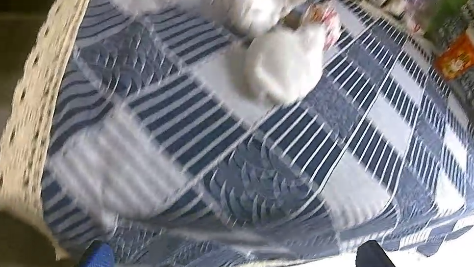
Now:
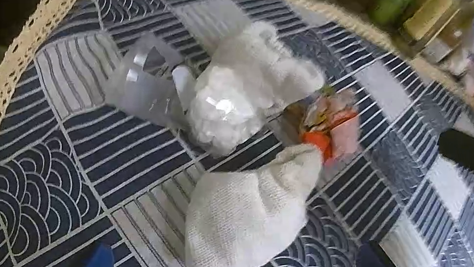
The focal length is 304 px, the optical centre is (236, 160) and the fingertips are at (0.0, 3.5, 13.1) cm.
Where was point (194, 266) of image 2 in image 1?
[260, 95]
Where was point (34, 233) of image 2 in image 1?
[131, 83]
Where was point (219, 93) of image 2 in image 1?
out of view
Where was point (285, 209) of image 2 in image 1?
[313, 52]
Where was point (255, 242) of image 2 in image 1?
[301, 71]
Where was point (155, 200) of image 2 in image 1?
[219, 61]
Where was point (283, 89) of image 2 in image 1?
out of view
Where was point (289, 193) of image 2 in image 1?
[313, 43]
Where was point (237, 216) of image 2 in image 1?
[287, 53]
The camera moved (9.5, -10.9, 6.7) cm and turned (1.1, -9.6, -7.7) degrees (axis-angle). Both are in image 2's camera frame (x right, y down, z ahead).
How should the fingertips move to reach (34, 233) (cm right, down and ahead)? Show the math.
In image 1: (131, 83)
Lens distortion: too large to triangulate
Estimated depth ≈ 15.9 cm
Right of the camera ≈ -13.0 cm
Down from the camera ≈ 4.7 cm
From the fingertips = (right, down, depth) − fingertips = (-13.0, 4.7, 15.9) − (0.0, 3.5, 13.1) = (-13.0, 1.2, 2.8) cm
Between the fingers? no
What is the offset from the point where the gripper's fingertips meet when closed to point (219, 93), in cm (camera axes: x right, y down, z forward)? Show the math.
In image 1: out of view, so can't triangulate
Estimated depth ≈ 19.2 cm
Right of the camera = (x − centre x) × depth / focal length = (219 − 236) × 19.2 / 304 = -1.1 cm
Down from the camera = (y − centre y) × depth / focal length = (93 − 160) × 19.2 / 304 = -4.2 cm
From the fingertips = (right, down, depth) − fingertips = (-1.1, -4.2, 19.2) − (0.0, 3.5, 13.1) = (-1.1, -7.7, 6.1) cm
Between the fingers? no
